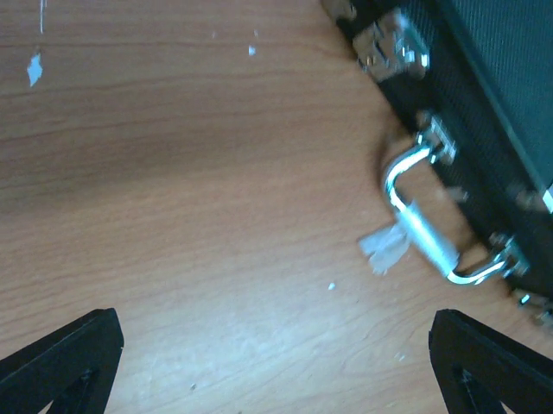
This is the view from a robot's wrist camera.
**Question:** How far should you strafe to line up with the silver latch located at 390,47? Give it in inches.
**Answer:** 2.2 in to the right, more or less.

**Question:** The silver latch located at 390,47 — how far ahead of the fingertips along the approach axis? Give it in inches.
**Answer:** About 4.3 in along the axis.

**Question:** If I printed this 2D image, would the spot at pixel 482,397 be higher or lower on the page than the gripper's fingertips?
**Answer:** In the 2D image, the spot at pixel 482,397 appears lower than the gripper's fingertips.

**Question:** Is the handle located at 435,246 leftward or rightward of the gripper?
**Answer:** From what I can see, right.

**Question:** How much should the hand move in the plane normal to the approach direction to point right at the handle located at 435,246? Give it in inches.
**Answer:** Go 3.9 in to the right and 1.5 in down.

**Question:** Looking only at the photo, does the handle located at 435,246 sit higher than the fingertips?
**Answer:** Yes.

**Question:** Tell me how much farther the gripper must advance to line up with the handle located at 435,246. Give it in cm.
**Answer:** Looks like 10.8 cm.

